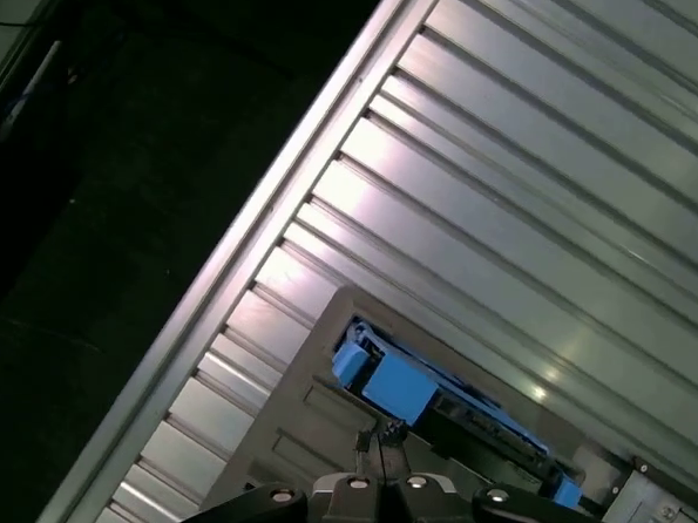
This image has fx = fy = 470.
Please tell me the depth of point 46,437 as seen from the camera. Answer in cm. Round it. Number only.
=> 113
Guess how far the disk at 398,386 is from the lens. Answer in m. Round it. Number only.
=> 0.19
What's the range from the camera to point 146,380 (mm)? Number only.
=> 349
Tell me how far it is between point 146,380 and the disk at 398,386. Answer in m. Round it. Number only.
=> 0.24
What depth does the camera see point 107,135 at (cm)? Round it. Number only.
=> 116
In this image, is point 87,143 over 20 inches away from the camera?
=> Yep.
